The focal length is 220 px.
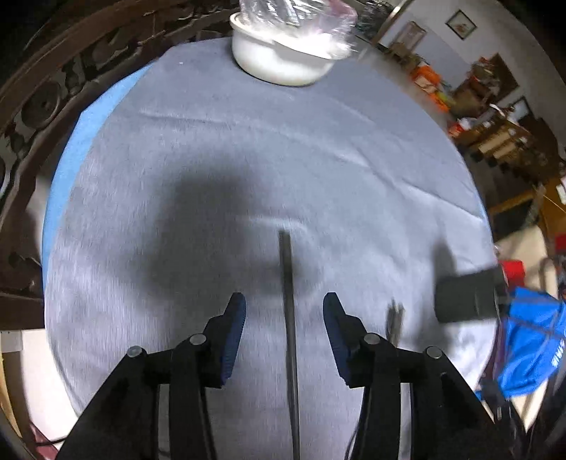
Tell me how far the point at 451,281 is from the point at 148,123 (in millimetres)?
401

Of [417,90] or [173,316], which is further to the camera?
[417,90]

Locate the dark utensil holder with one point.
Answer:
(467, 297)

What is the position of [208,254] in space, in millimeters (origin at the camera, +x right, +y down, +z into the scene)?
(-51, 8, 148)

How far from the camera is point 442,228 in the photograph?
258mm

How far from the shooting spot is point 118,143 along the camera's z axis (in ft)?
0.460

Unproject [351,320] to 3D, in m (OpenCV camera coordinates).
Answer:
(0.031, 0.034, 0.089)

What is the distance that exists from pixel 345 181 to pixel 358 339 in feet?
0.563

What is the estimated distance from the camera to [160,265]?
0.438ft

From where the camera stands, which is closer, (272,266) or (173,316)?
(173,316)

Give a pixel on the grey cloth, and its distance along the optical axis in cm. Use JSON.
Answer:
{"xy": [247, 142], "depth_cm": 18.4}

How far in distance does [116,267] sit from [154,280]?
31mm

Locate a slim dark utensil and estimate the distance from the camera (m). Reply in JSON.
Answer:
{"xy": [288, 301], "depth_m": 0.158}

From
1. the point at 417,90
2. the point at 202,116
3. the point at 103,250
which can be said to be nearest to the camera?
the point at 103,250

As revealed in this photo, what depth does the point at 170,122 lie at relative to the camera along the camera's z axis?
0.163m

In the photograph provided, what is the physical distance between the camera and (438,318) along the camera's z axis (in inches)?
8.46

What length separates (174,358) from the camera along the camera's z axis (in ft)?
0.214

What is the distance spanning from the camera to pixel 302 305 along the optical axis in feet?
0.526

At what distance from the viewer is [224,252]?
15.2 cm

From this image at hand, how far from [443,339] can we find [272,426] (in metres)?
0.241

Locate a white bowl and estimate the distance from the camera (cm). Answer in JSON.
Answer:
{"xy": [283, 60], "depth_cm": 20.2}
